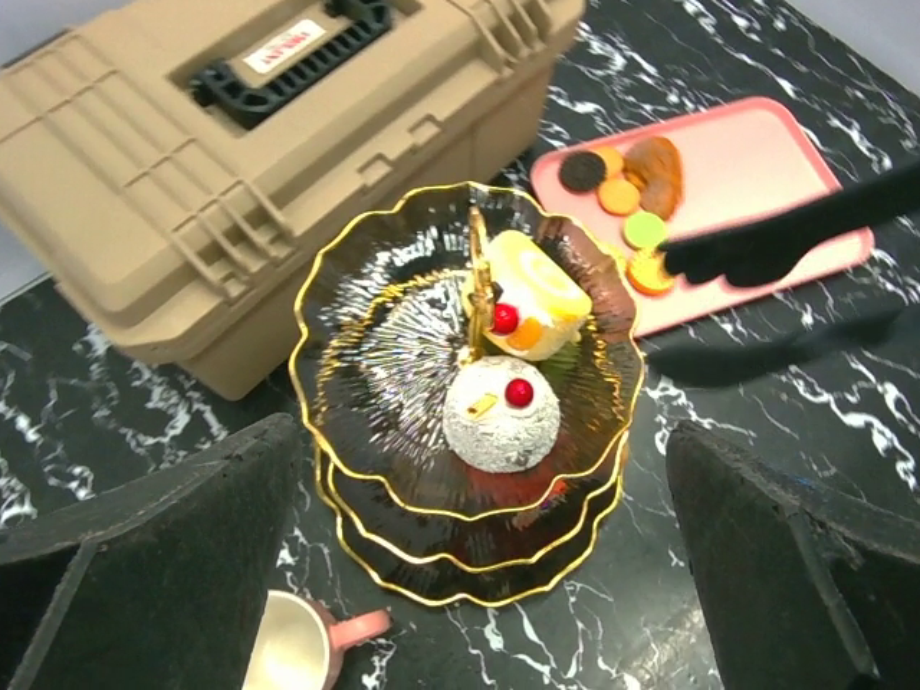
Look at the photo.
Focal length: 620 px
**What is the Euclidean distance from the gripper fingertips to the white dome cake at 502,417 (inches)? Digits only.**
5.1

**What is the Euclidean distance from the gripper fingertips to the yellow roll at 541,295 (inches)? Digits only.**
5.5

